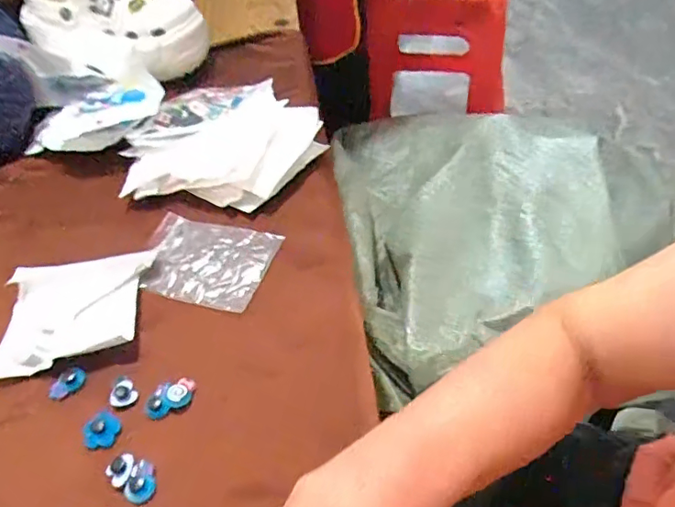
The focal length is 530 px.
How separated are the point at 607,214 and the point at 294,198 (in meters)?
0.600

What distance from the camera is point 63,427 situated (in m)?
0.383

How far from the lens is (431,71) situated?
157.8 centimetres

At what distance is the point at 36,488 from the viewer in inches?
14.12

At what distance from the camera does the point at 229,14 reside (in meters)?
0.777

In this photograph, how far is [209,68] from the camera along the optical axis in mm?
695

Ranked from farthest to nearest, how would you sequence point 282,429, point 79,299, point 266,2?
1. point 266,2
2. point 79,299
3. point 282,429

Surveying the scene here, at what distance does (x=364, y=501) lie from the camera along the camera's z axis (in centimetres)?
24.7

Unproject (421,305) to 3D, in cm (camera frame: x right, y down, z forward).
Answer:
(11.7, 7.2, 73.3)

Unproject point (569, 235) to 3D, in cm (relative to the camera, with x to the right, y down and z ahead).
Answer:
(35.4, -2.7, 80.7)

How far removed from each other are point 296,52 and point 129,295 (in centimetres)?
40.0

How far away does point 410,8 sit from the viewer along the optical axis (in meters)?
1.137

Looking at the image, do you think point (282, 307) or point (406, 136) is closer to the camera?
point (282, 307)

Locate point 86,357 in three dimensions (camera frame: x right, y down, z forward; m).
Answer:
(-0.195, 0.081, 0.410)

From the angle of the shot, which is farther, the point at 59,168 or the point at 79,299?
the point at 59,168

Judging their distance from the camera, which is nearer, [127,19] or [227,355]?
[227,355]

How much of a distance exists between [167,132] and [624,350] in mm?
450

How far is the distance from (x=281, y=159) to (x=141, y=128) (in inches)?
5.99

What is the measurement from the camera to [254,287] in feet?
1.447

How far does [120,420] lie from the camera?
382 millimetres

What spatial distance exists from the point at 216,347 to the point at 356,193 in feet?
1.831

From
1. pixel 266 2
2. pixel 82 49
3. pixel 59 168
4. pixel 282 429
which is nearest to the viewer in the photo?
pixel 282 429

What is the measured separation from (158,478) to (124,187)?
11.38 inches
